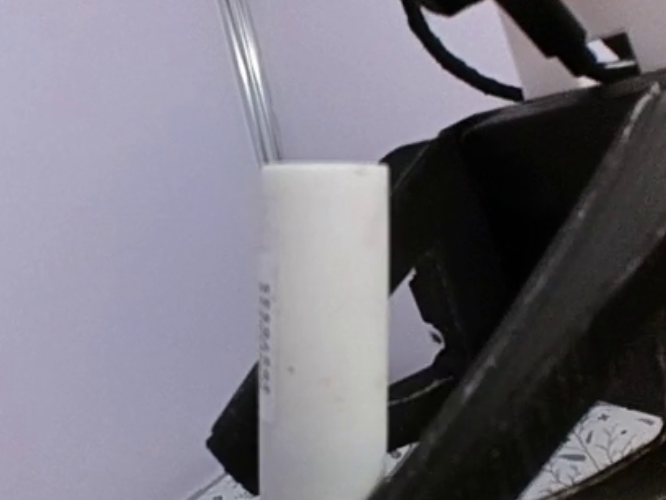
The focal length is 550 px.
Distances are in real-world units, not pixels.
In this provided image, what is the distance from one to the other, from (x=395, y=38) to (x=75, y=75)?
0.404 metres

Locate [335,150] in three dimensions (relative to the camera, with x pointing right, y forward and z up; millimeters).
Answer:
(4, 789, 144)

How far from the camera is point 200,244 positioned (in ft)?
2.370

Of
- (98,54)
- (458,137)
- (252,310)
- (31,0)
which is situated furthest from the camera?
(252,310)

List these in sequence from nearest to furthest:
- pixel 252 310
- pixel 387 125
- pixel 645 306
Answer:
pixel 645 306, pixel 387 125, pixel 252 310

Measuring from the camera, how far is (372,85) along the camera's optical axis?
726 millimetres

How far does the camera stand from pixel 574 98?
0.095 metres

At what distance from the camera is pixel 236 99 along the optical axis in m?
0.806

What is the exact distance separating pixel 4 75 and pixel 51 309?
0.856 feet

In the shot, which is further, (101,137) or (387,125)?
(387,125)

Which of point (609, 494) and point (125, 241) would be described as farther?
point (125, 241)

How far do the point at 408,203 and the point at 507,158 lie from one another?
23 mm

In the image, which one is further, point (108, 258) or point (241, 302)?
point (241, 302)

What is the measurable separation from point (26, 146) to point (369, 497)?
0.591 meters

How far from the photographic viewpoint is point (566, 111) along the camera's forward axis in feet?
0.306

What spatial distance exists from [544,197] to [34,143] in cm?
57.6

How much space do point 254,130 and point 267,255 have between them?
31.27 inches

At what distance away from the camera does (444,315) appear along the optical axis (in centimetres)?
12.4

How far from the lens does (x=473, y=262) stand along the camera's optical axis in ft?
0.399

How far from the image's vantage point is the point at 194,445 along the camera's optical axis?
2.207ft

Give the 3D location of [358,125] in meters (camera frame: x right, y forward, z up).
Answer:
(0.035, 0.757, 0.172)

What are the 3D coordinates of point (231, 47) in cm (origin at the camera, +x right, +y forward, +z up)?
(-15.4, 80.3, 31.1)

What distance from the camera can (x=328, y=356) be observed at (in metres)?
0.058
